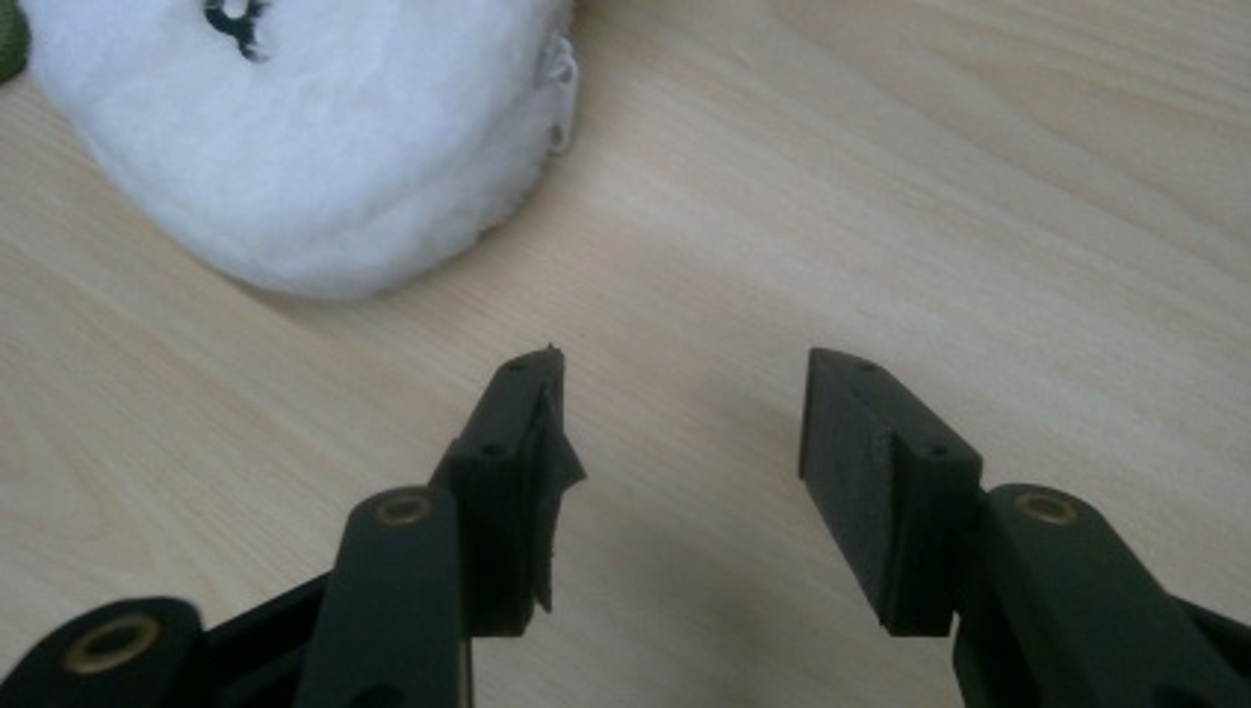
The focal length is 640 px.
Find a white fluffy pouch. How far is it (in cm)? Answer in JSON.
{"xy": [328, 134], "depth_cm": 12.8}
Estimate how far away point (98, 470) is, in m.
0.161
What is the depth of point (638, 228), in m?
0.139
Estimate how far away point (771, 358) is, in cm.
13.2
